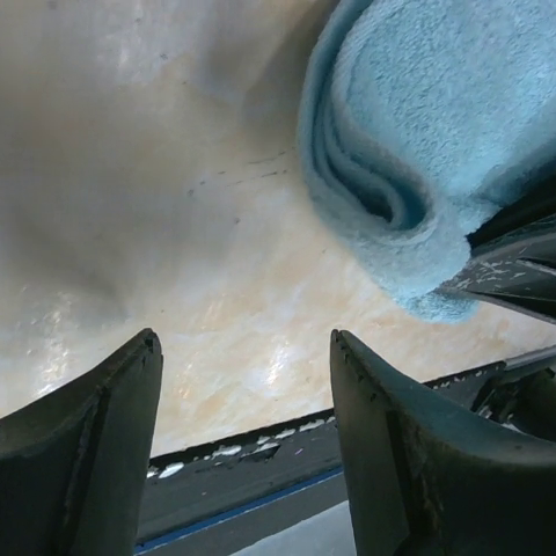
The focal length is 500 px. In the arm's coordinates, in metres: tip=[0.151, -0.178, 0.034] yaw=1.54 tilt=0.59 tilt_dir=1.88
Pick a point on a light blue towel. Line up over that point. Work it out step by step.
Light blue towel: pixel (466, 92)
Where the gripper would land: (200, 290)
Offset right in the picture: about 0.086 m
Offset up in the picture: about 0.058 m
Picture right, in the arm's axes = (cos(yaw), sin(yaw)) = (cos(1.54), sin(1.54)) = (0.031, 1.000)
Picture up, in the arm's axes = (-sin(yaw), cos(yaw)) = (-1.000, 0.031)
Move = offset right * picture right + offset up * picture up = 0.086 * (0.031, 1.000) + 0.058 * (-1.000, 0.031) = (-0.055, 0.088) m
Goal = tip + move = (0.151, -0.178) + (-0.055, 0.088) = (0.096, -0.090) m
Distance to move = sqrt((-0.055)^2 + 0.088^2) = 0.104 m
Lined up before moving (within 0.02 m)? 0.104 >= 0.02, so no
